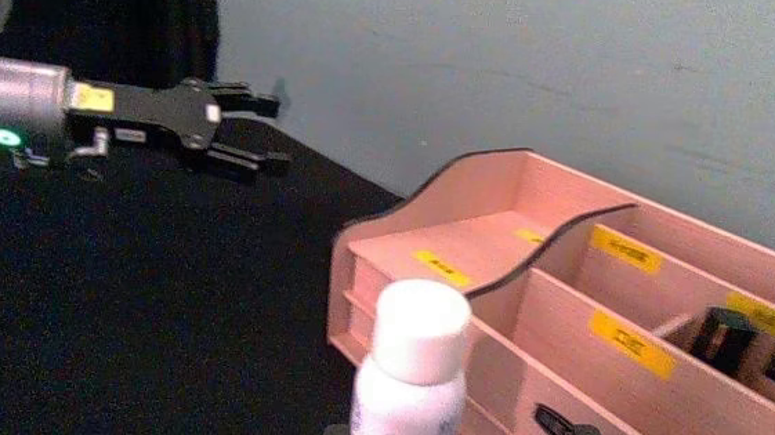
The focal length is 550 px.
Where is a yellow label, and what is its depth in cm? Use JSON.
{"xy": [615, 332], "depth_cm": 29.8}
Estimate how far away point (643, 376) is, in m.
0.290
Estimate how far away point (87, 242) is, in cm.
48.3
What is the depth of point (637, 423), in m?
0.298
